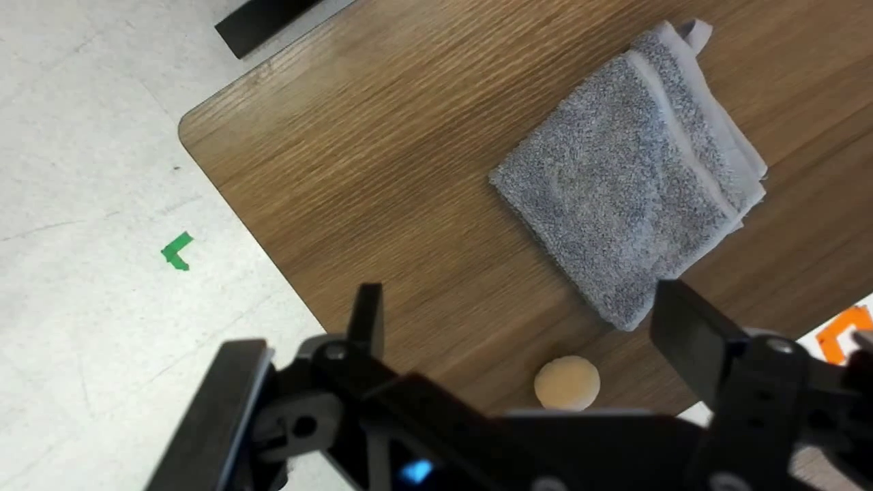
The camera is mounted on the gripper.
How wide is the towel near column 620, row 184 from the gripper's point of view, in centimetres?
17.1

How much distance separates the camera from the towel near column 620, row 184, in centimetres?
39.4

What distance separates the table near column 355, row 176 from the camera, in centimetres?
38.0

